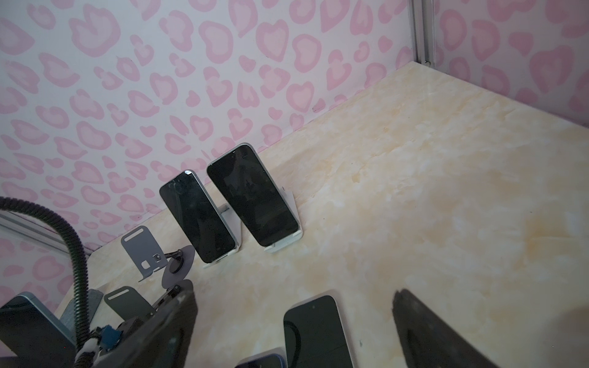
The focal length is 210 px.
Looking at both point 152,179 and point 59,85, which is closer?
point 59,85

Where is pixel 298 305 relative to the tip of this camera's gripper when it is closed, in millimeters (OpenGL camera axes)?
(8, -87, -158)

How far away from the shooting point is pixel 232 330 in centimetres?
28.6

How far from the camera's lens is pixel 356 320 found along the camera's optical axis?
225 mm

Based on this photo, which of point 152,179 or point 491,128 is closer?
point 491,128

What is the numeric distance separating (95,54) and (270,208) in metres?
0.487

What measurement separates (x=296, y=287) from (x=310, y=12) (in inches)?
19.27

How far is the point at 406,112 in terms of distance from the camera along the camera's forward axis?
388 mm

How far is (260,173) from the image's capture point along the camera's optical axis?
28.1 cm

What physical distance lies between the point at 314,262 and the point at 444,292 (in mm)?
147

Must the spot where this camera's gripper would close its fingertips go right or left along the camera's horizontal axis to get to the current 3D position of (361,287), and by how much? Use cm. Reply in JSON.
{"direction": "right", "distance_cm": 8.1}

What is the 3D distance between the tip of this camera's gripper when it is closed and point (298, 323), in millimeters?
178

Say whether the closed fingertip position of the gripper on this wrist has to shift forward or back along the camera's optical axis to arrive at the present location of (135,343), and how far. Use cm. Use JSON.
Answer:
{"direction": "back", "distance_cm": 3.0}

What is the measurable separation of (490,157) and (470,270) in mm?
147

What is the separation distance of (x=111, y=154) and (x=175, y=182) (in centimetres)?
36.8

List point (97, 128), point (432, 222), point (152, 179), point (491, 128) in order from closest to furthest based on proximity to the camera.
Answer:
1. point (432, 222)
2. point (491, 128)
3. point (97, 128)
4. point (152, 179)

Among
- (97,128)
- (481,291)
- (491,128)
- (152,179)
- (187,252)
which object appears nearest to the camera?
(481,291)

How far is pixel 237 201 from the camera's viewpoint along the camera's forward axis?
295 mm

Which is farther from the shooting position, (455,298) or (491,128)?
(491,128)

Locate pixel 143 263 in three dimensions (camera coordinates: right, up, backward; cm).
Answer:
(-28.2, -13.8, -39.0)

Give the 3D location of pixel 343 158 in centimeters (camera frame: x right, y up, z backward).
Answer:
(9.8, 4.7, -39.2)

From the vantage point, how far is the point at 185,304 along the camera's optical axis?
0.289ft

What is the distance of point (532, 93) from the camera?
12.88 inches

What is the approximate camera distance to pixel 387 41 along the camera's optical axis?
1.575 feet

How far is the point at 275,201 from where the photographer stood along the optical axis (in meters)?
0.297

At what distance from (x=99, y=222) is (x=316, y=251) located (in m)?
0.773

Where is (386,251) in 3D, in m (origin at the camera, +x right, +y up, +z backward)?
(0.115, -0.076, -0.253)
